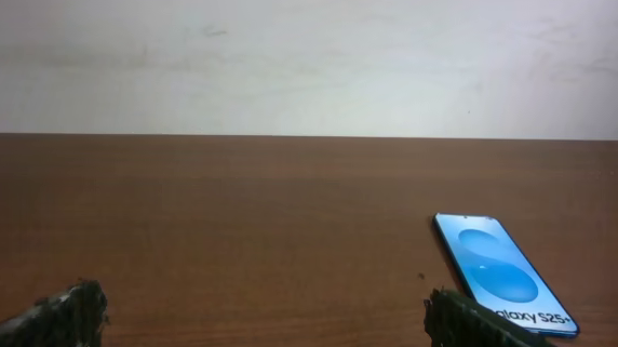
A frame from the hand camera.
how far do I still have to push forward to be even with the phone
Measure in meters. Round it. Digits only.
0.18
Relative to the gripper, how far over to the left or right is the phone, in meters? Round it. Digits only. Positive means left.
-0.22
